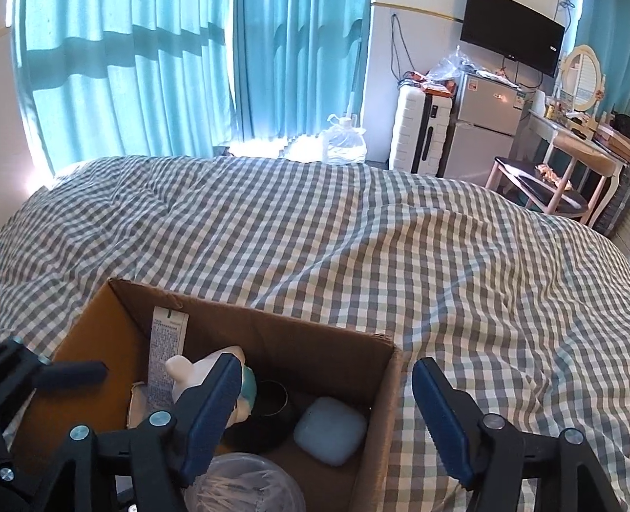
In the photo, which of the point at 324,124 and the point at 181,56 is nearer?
the point at 181,56

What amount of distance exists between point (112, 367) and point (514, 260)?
0.463m

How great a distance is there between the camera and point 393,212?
1.216 ft

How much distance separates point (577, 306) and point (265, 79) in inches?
86.07

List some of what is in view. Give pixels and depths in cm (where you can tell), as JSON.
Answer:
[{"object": "dark bowl", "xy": [264, 413], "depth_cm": 19.3}, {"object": "white earbud case", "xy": [330, 429], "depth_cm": 19.3}, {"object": "open cardboard box", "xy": [381, 392]}, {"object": "white tube", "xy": [165, 348], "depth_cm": 18.4}]

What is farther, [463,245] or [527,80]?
[527,80]

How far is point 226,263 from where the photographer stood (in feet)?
1.103

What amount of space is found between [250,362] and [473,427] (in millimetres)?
170

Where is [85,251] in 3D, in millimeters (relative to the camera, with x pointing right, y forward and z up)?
(-309, 320, 14)

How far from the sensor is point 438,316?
0.273 m

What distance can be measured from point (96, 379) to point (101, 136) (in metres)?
1.138

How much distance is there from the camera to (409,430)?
0.200 meters

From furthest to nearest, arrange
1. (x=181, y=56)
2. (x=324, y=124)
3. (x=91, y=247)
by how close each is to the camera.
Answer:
(x=324, y=124) → (x=181, y=56) → (x=91, y=247)

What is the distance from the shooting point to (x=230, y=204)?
1.343 ft

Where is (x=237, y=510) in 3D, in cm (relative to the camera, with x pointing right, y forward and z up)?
(-4.0, 10.3, -12.1)

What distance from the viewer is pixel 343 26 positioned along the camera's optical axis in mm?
1586

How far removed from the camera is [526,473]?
0.051 m

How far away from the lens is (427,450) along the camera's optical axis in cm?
18.3
